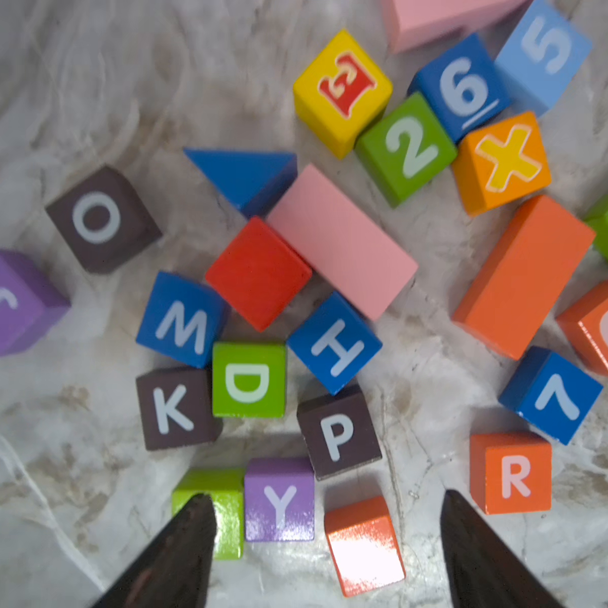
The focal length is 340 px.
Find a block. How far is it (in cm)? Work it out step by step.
Pixel: (365, 547)
Opposite edges: (332, 556), (396, 536)
Span in pixels = sqrt((396 - 332)^2 + (556 - 536)^2) = 67 px
True span ≈ 2.9 cm
Depth = focal length * true span / span in pixels = 340 * 2.9 / 67 = 14.7 cm
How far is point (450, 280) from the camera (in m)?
0.154
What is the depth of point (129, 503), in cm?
15.7
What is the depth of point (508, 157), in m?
0.133
